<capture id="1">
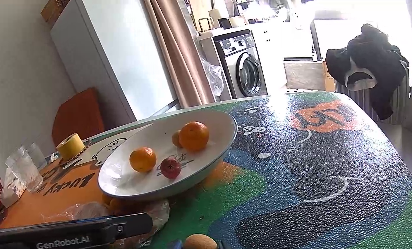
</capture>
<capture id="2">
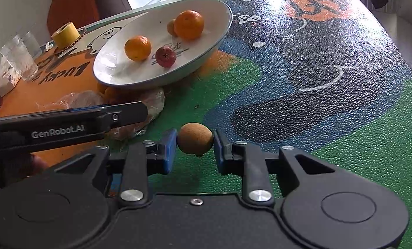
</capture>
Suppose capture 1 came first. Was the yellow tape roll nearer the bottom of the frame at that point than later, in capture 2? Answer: yes
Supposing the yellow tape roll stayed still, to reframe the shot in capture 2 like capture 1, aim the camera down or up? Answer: up
